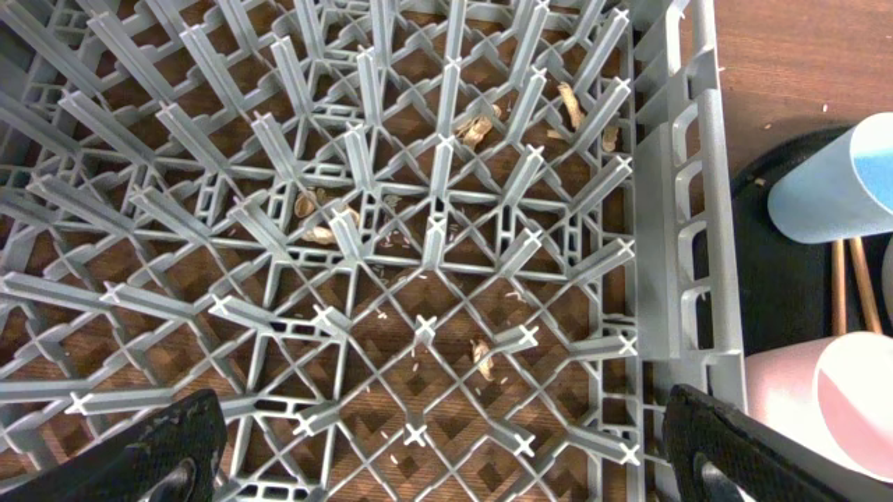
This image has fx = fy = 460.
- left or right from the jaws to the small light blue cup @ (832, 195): right
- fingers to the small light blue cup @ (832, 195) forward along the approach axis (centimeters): 22
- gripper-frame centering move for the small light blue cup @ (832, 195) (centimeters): right: 26, then down: 3
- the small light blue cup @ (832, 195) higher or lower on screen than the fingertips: higher
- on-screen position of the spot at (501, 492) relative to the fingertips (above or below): below
